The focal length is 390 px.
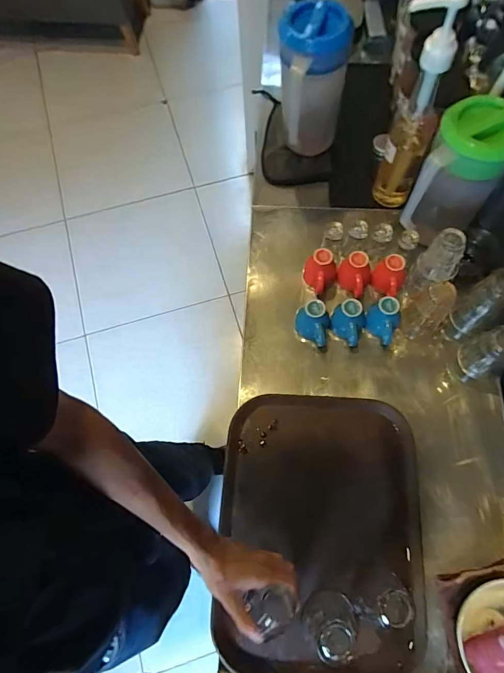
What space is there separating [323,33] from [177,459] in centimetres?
81.0

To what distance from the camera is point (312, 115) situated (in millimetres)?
831

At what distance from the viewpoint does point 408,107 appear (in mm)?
685

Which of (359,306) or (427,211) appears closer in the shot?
(359,306)

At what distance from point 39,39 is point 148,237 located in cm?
124.4

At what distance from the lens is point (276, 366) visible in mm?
694

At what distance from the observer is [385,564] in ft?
1.78

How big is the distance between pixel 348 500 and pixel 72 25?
265.8 centimetres

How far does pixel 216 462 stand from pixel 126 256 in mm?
1120

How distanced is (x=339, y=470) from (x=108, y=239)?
1656mm

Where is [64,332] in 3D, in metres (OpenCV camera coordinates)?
(-0.758, -0.009, 1.616)

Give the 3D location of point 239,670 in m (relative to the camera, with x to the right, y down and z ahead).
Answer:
(-0.018, 0.462, 0.494)

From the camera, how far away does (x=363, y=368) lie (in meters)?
0.81

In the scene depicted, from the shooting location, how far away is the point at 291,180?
86.7 centimetres

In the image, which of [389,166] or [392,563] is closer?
[392,563]

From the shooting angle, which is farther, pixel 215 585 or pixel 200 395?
pixel 200 395

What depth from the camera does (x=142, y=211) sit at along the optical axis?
197.0cm

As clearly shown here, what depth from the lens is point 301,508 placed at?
607 millimetres

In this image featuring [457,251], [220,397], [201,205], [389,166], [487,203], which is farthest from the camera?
[201,205]

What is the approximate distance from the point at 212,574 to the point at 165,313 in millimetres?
1250

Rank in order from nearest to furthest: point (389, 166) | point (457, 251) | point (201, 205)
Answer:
point (457, 251), point (389, 166), point (201, 205)

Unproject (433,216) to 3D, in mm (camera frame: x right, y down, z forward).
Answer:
(347, -225, 746)

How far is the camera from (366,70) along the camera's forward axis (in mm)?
1015
